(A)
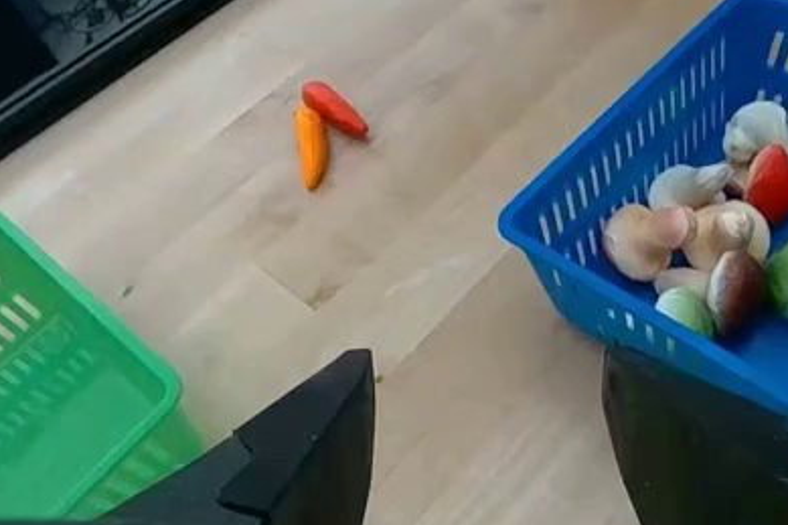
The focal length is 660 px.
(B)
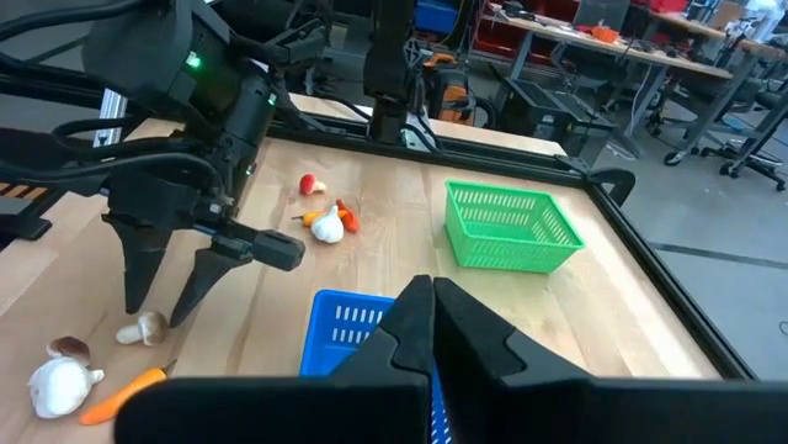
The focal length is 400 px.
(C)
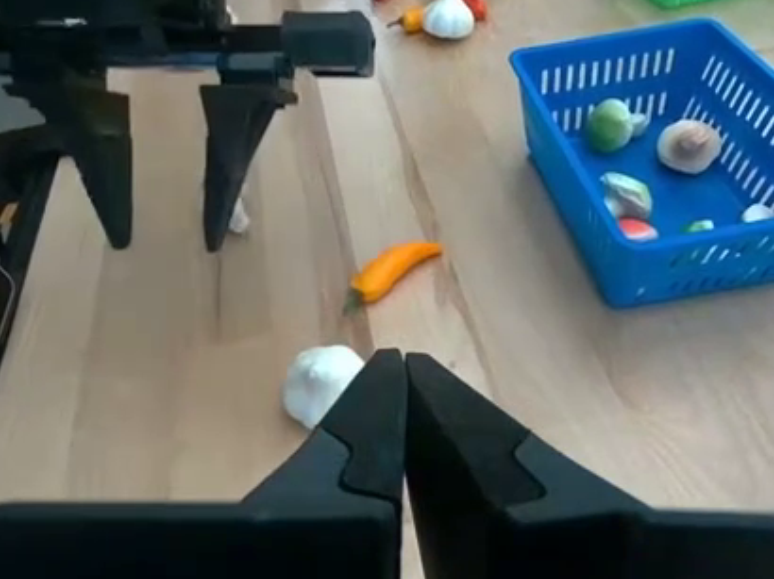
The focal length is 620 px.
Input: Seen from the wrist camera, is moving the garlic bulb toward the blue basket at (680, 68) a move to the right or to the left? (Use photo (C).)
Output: right
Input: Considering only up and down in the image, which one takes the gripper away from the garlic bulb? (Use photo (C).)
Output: down
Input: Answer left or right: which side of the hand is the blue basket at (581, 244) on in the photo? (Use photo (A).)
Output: right
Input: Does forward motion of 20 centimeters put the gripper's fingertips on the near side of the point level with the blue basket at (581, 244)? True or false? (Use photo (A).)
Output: false
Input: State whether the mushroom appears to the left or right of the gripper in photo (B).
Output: left
